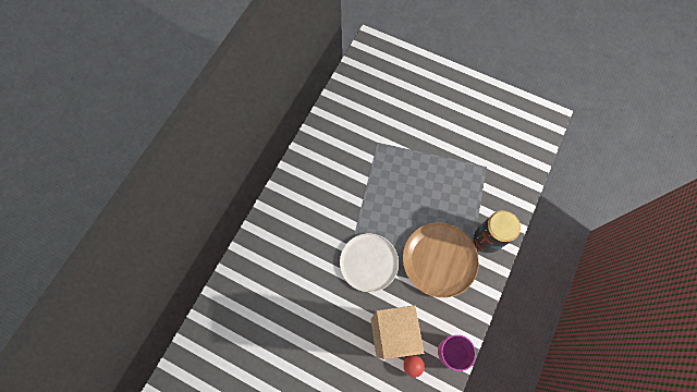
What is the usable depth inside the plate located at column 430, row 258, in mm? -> 13
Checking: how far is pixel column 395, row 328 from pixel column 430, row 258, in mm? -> 293
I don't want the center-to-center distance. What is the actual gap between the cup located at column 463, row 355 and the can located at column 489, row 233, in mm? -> 195
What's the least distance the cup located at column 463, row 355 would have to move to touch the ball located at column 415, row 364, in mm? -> 35
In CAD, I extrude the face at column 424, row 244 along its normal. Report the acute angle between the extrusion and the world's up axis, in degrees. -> 1
